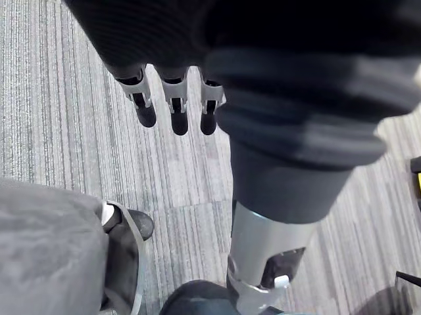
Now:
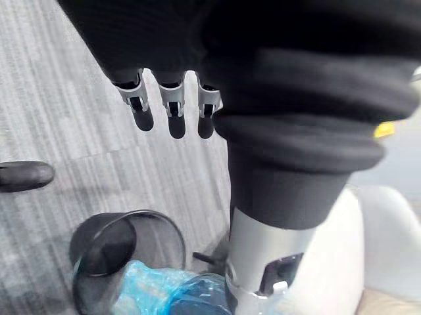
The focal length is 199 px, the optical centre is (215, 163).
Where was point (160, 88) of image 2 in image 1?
moved
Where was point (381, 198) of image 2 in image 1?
out of view
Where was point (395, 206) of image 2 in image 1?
out of view
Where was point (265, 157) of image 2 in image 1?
on the gripper
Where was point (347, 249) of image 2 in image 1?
out of view
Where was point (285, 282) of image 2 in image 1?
on the gripper
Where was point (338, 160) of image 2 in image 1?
on the gripper
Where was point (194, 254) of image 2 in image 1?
out of view
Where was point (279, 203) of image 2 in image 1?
on the gripper
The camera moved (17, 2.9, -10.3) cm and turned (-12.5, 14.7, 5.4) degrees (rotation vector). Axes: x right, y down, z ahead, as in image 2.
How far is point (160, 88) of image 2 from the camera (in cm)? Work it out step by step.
In image 1: it moved, so can't triangulate
Depth ~ 13.2 cm
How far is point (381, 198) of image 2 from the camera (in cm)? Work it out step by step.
In image 1: out of view, so can't triangulate
Depth ~ 84.2 cm
